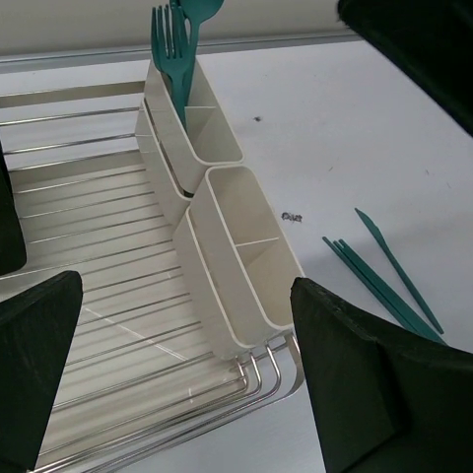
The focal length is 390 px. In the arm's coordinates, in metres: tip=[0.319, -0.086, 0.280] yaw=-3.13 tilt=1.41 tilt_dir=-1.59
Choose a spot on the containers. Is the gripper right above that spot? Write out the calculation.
Containers: pixel (208, 288)
Where the gripper would land: (141, 386)
Error right in the picture ≈ 0.039 m
Error up in the picture ≈ 0.056 m
Picture right, in the arm's axes = (cos(yaw), sin(yaw)) = (cos(-3.13), sin(-3.13)) = (-1.000, -0.012)
Picture up, in the arm's axes = (-sin(yaw), cos(yaw)) = (0.012, -1.000)
Move = error right × picture right + error up × picture up = 0.039 × (-1.000, -0.012) + 0.056 × (0.012, -1.000) = (-0.038, -0.056) m
Target = tip + move = (0.319, -0.086) + (-0.038, -0.056) = (0.281, -0.142) m
Distance to move = √((-0.038)² + (-0.056)²) = 0.068 m
Lined up (within 0.02 m)? 0.068 ≥ 0.02, so no
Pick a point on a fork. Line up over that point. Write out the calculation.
Fork: pixel (170, 44)
Where the gripper would land: (141, 386)
Error right in the picture ≈ -0.010 m, ignoring height (the point only appears right of the landing spot because of the viewpoint)
Error up in the picture ≈ 0.204 m
Picture right, in the arm's axes = (cos(yaw), sin(yaw)) = (cos(-3.13), sin(-3.13)) = (-1.000, -0.012)
Picture up, in the arm's axes = (-sin(yaw), cos(yaw)) = (0.012, -1.000)
Move = error right × picture right + error up × picture up = -0.010 × (-1.000, -0.012) + 0.204 × (0.012, -1.000) = (0.012, -0.204) m
Target = tip + move = (0.319, -0.086) + (0.012, -0.204) = (0.331, -0.290) m
Distance to move = √(0.012² + (-0.204)²) = 0.204 m
Lined up already (within 0.02 m)? 0.204 ≥ 0.02, so no
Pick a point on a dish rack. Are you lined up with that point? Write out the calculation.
Dish rack: pixel (111, 246)
Where the gripper would land: (141, 386)
Error right in the picture ≈ -0.043 m
Error up in the picture ≈ 0.139 m
Picture right, in the arm's axes = (cos(yaw), sin(yaw)) = (cos(-3.13), sin(-3.13)) = (-1.000, -0.012)
Picture up, in the arm's axes = (-sin(yaw), cos(yaw)) = (0.012, -1.000)
Move = error right × picture right + error up × picture up = -0.043 × (-1.000, -0.012) + 0.139 × (0.012, -1.000) = (0.045, -0.138) m
Target = tip + move = (0.319, -0.086) + (0.045, -0.138) = (0.364, -0.224) m
Distance to move = √(0.045² + (-0.138)²) = 0.145 m
Lined up (within 0.02 m)? 0.145 ≥ 0.02, so no
